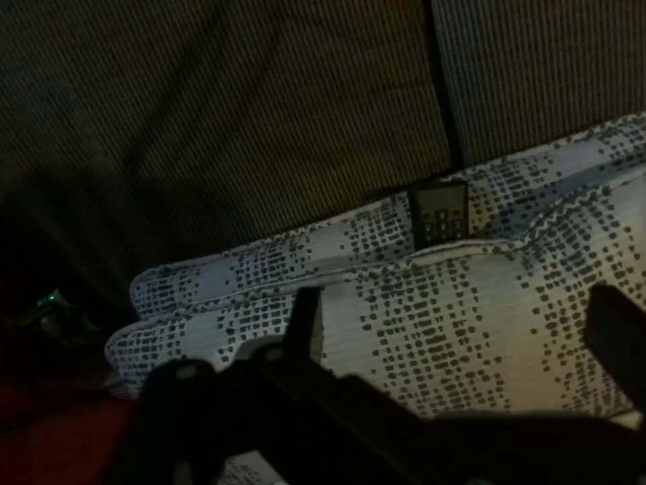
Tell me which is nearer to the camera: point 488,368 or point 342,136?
point 488,368

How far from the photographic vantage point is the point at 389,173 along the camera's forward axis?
1.609ft

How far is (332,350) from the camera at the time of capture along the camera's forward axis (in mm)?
372

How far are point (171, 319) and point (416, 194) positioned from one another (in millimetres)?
235

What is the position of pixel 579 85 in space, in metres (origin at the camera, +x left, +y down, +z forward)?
(-0.222, -0.136, 0.412)

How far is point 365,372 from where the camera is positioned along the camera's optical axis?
14.43 inches

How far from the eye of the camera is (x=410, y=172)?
48.9 cm

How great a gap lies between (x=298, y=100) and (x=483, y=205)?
0.194m

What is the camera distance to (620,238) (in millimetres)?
320

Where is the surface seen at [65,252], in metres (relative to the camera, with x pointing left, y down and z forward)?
(0.280, 0.012, 0.567)

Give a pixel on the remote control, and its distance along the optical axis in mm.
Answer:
[439, 212], 415 mm

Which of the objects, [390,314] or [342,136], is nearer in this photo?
[390,314]

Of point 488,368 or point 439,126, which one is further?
point 439,126

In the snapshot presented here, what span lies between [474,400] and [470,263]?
10.1 centimetres

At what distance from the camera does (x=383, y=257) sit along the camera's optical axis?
448 millimetres

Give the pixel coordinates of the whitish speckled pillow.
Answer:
(428, 330)

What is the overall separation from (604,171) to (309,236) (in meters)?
0.268

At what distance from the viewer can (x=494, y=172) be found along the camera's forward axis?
433 mm

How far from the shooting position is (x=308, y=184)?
0.503 meters
